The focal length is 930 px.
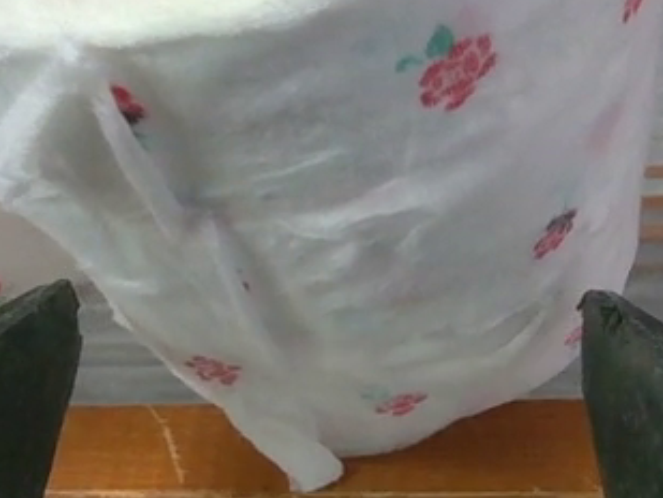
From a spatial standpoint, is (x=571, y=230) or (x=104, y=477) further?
(x=104, y=477)

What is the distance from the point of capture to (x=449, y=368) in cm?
14.7

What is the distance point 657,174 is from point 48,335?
0.927ft

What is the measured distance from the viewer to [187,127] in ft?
0.295

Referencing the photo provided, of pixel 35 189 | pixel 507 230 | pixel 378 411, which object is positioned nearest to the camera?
pixel 35 189

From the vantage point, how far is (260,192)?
0.100 metres

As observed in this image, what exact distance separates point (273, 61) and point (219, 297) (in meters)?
0.040

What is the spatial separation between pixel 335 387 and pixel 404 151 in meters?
0.054

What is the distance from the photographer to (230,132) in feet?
0.298

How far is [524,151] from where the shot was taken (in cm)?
11.1

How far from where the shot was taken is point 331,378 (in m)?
0.140

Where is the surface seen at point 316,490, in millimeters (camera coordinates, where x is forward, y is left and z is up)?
(171, 3, -43)

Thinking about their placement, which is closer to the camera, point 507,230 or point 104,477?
point 507,230

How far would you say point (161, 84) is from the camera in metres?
0.084

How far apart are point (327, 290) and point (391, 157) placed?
24 mm

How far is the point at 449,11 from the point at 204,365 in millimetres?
69

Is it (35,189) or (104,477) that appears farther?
(104,477)

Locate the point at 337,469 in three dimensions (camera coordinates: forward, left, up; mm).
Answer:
(166, -1, -38)

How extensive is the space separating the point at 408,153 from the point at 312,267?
21 millimetres

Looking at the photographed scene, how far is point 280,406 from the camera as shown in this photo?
0.146 m

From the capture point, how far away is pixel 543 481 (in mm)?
165

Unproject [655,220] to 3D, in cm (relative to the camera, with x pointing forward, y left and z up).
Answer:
(35.1, -12.4, 1.1)

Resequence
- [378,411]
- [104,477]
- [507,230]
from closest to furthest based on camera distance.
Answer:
[507,230], [378,411], [104,477]
